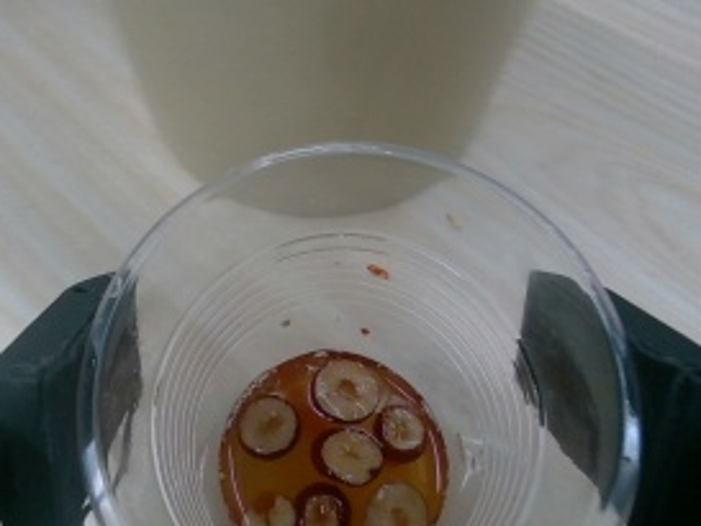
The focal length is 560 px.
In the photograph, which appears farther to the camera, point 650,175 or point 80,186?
point 650,175

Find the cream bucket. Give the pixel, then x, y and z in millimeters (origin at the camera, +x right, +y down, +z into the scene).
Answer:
(327, 47), at (-7, -58, 150)

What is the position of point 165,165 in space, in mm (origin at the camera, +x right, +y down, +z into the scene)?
(-71, -37, 206)

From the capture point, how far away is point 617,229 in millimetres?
210

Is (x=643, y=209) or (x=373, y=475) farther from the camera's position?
(x=643, y=209)

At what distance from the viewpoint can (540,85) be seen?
243 mm

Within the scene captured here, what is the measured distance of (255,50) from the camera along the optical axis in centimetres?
15.3

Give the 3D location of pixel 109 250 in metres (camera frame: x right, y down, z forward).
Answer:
(-0.084, -0.004, 0.186)

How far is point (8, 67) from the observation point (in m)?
0.223

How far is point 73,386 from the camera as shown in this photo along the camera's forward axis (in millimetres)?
69

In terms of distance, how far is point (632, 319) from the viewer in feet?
0.280

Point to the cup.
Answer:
[353, 345]

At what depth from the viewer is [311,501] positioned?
8.7cm

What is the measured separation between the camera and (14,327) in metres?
0.168

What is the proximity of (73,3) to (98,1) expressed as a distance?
0.039 feet

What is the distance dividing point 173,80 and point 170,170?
1.51 inches

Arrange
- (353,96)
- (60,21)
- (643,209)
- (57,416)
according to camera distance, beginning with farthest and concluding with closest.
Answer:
1. (60,21)
2. (643,209)
3. (353,96)
4. (57,416)

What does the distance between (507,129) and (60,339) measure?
0.649 feet
